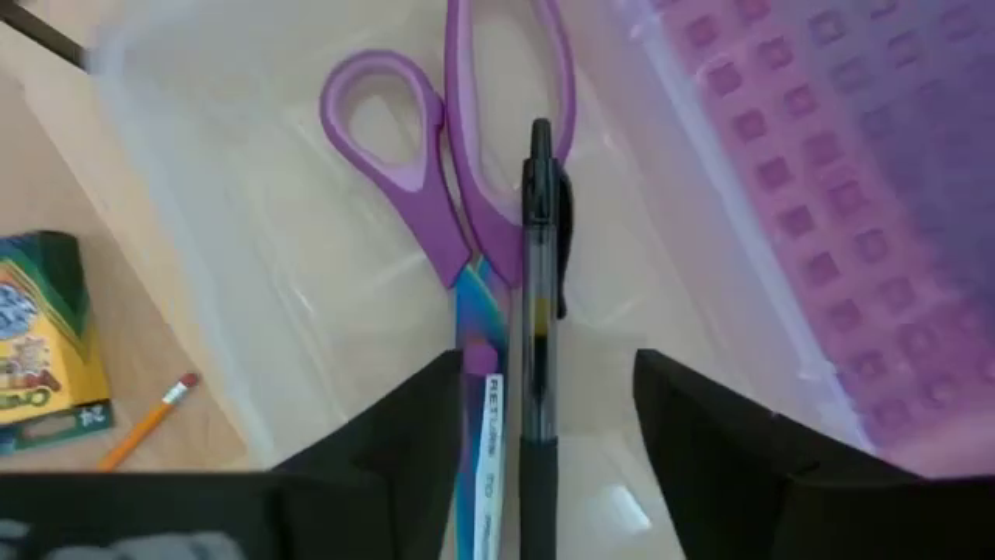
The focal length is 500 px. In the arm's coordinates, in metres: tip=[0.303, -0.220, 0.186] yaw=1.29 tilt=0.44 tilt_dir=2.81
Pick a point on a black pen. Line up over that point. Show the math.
Black pen: pixel (540, 265)
Going straight down, the gripper lands at: (535, 359)
Offset right in the image ≈ 0.001 m
Offset up in the image ≈ 0.025 m
Image right, in the arm's axes = (cos(yaw), sin(yaw)) = (cos(1.29), sin(1.29)) = (0.277, 0.961)
Image up, in the arm's axes = (-sin(yaw), cos(yaw)) = (-0.961, 0.277)
Move = offset right * image right + offset up * image up = 0.001 * (0.277, 0.961) + 0.025 * (-0.961, 0.277) = (-0.024, 0.008) m
New position = tip + move = (0.303, -0.220) + (-0.024, 0.008) = (0.279, -0.212) m
Distance to move = sqrt((-0.024)^2 + 0.008^2) = 0.025 m
Lined up before the move (within 0.02 m)? 0.025 >= 0.02, so no
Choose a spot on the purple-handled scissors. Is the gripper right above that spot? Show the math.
Purple-handled scissors: pixel (467, 156)
Going straight down, the gripper lands at: (535, 359)
Offset right in the image ≈ -0.020 m
Offset up in the image ≈ 0.057 m
Image right, in the arm's axes = (cos(yaw), sin(yaw)) = (cos(1.29), sin(1.29)) = (0.277, 0.961)
Image up, in the arm's axes = (-sin(yaw), cos(yaw)) = (-0.961, 0.277)
Move = offset right * image right + offset up * image up = -0.020 * (0.277, 0.961) + 0.057 * (-0.961, 0.277) = (-0.060, -0.003) m
New position = tip + move = (0.303, -0.220) + (-0.060, -0.003) = (0.243, -0.223) m
Distance to move = sqrt((-0.060)^2 + (-0.003)^2) = 0.060 m
Lined up (within 0.02 m)? 0.060 >= 0.02, so no
